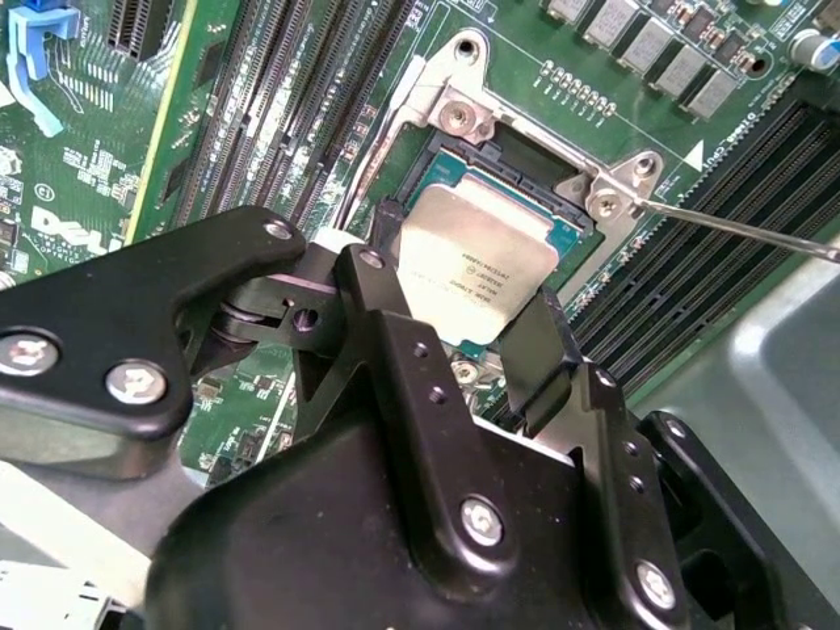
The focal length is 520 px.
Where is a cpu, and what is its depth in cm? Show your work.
Pixel: (474, 259)
Edges: (406, 218), (531, 295)
Size in the image = √((531 - 406)² + (295 - 218)²) = 147 px
True size ≈ 4.3 cm
Distance from the camera = focal length × true size / size in the image = 520 × 4.3 / 147 = 15.2 cm
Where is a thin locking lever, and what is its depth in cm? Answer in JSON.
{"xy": [742, 231], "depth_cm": 11.0}
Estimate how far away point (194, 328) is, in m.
0.087
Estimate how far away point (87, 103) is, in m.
0.128
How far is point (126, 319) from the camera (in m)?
0.068
